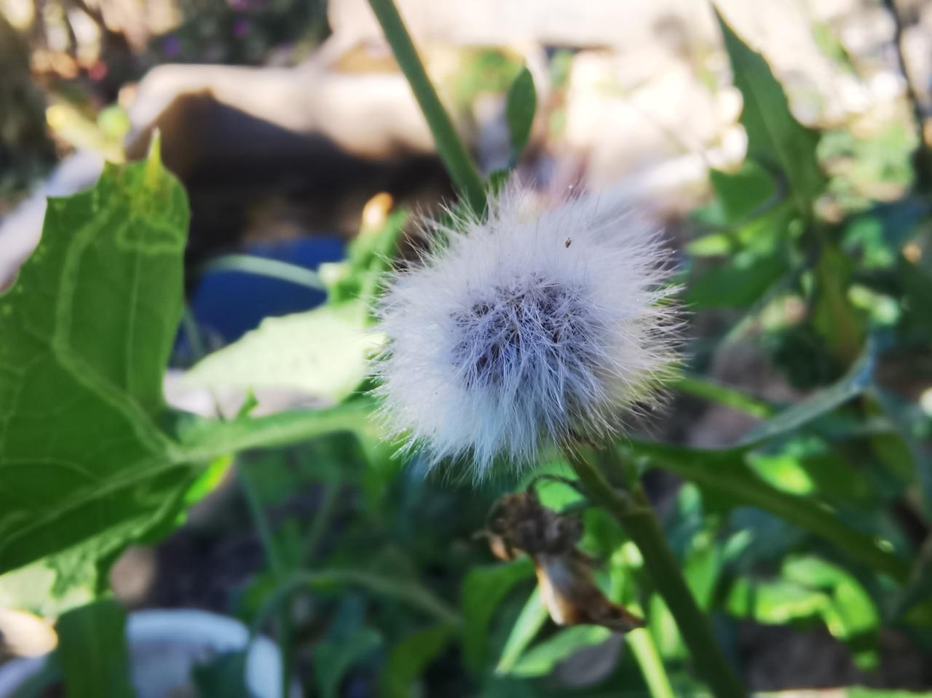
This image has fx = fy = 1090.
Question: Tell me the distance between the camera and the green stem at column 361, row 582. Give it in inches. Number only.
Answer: 6.5

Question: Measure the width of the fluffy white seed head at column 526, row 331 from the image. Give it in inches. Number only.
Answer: 1.1

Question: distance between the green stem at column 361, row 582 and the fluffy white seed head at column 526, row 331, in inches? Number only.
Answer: 3.2

